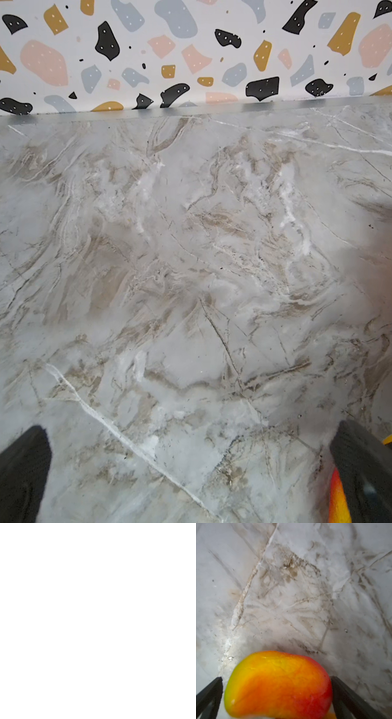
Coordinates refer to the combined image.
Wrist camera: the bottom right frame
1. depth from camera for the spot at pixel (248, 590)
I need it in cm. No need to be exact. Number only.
11
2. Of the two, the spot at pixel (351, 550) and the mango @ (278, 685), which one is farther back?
spot at pixel (351, 550)
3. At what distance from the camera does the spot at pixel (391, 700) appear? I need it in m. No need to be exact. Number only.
0.13
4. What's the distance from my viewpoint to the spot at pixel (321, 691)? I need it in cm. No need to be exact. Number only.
8
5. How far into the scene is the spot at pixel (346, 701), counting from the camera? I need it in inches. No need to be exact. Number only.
3
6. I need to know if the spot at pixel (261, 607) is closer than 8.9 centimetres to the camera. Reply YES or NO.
NO
